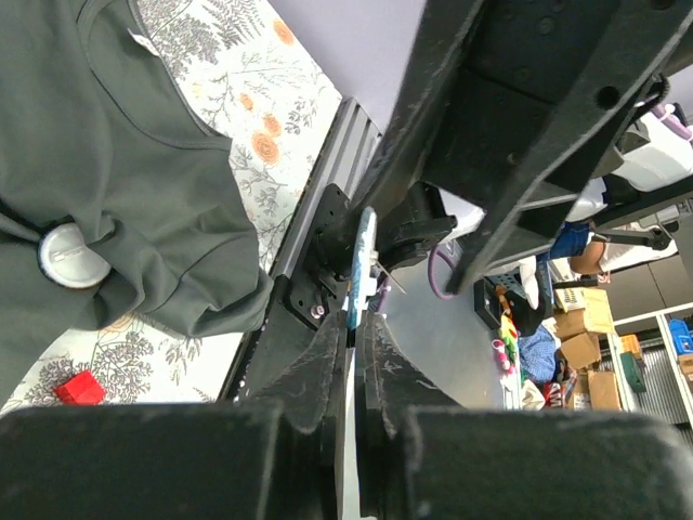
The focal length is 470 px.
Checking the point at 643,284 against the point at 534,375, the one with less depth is the point at 534,375.
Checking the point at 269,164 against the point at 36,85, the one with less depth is the point at 36,85.
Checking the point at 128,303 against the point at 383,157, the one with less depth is the point at 383,157.
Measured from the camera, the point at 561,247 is 92 cm away.
